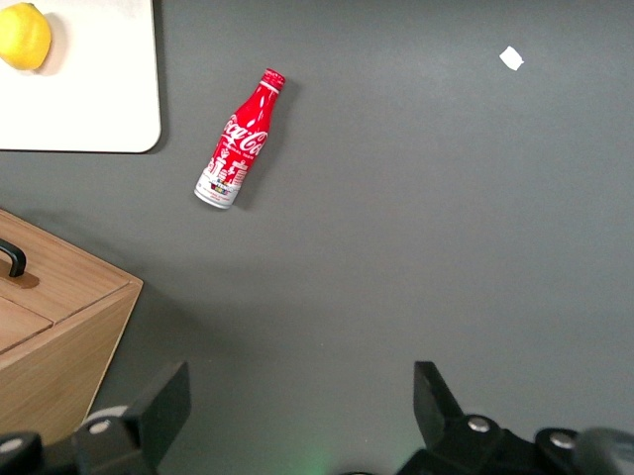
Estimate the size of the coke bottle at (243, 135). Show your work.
Physical size ≈ 18.5 cm
Edges: (210, 203), (276, 72)
Size in pixels = √((276 − 210)² + (203 − 72)²) = 147 px
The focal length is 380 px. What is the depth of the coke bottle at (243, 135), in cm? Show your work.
Depth = focal length × physical size ÷ size in pixels = 380 × 18.5 ÷ 147 = 47.8 cm
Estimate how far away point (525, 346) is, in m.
0.57
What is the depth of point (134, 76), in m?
0.51
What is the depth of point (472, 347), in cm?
57.5
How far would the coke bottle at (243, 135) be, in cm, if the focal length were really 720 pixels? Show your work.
Depth = focal length × physical size ÷ size in pixels = 720 × 18.5 ÷ 147 = 90.6 cm
